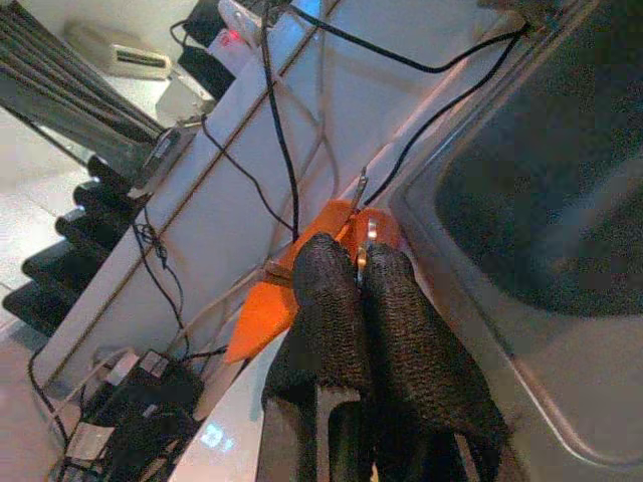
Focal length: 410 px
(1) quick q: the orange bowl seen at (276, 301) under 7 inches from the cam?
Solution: No.
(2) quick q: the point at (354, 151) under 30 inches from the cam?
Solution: Yes.
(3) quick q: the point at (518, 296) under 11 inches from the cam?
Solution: Yes.
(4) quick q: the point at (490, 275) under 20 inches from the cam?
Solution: Yes.
